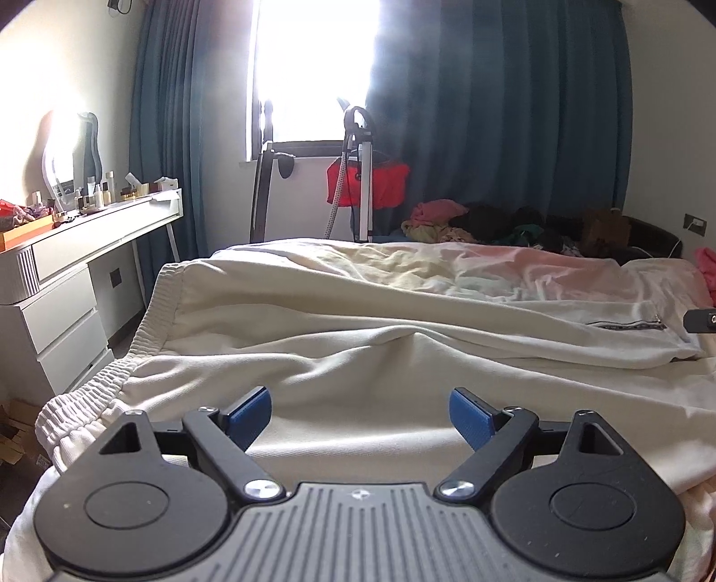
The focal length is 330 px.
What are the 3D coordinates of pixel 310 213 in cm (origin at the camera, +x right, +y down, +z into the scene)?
(-28.7, -56.6, 186.2)

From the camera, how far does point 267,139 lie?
1.819 metres

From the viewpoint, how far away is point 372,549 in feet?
0.146

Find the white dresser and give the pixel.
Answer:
(67, 305)

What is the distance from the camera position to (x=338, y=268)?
0.692m

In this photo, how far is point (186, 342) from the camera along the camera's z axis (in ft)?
1.244

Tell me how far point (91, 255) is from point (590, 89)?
278.4 cm

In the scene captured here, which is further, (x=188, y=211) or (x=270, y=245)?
(x=188, y=211)

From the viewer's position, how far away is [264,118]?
1738 mm

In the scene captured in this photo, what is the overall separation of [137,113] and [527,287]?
7.292ft

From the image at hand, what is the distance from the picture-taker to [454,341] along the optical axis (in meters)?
0.400

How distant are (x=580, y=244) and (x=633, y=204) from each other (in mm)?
634

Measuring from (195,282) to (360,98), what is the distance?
165.6 centimetres

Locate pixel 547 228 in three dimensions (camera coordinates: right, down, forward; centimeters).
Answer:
(98.4, -43.5, 151.2)

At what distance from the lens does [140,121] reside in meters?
1.453

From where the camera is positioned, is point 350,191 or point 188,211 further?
point 188,211

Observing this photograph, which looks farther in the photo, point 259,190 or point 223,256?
point 259,190

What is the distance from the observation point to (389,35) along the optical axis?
53.25 inches
